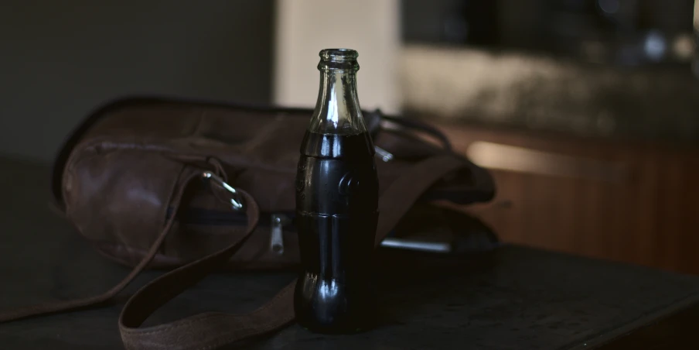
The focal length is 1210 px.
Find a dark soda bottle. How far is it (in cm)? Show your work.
Location: (335, 207)
Endpoints: (333, 332), (338, 49)
Size in pixels = √((338 − 333)² + (332 − 49)²) = 283 px
Physical size ≈ 19.8 cm
Distance = focal length × physical size ÷ size in pixels = 1210 × 19.8 ÷ 283 = 84.7 cm
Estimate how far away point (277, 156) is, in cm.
100.6
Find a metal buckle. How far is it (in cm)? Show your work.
Location: (227, 187)
Endpoints: (205, 171), (242, 205)
Size in pixels = √((242 − 205)² + (205 − 171)²) = 50 px
Physical size ≈ 4.0 cm
Distance = focal length × physical size ÷ size in pixels = 1210 × 4.0 ÷ 50 = 96.8 cm
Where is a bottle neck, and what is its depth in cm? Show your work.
Location: (337, 103)
Endpoints: (335, 68), (339, 134)
Size in pixels = √((339 − 335)² + (134 − 68)²) = 66 px
Physical size ≈ 4.6 cm
Distance = focal length × physical size ÷ size in pixels = 1210 × 4.6 ÷ 66 = 84.3 cm
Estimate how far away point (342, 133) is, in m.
0.836
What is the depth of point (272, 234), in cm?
97.8
